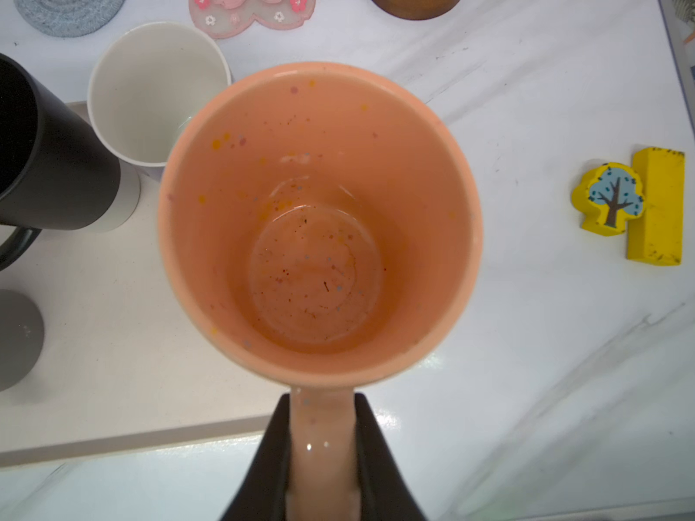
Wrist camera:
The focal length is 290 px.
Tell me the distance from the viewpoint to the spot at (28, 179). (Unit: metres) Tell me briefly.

Roughly 0.134 m from the viewpoint.

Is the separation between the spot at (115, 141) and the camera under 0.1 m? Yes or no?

No

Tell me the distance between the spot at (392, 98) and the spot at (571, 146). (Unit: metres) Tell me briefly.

Roughly 0.281 m in a straight line.

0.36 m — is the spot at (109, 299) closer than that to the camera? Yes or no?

Yes

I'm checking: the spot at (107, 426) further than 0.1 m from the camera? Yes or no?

Yes

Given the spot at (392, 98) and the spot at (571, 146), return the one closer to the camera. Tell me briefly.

The spot at (392, 98).

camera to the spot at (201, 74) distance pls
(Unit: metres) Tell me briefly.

Close to 0.194 m.

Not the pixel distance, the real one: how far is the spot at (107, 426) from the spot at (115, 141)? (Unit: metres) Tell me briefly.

Best guess: 0.205 m.

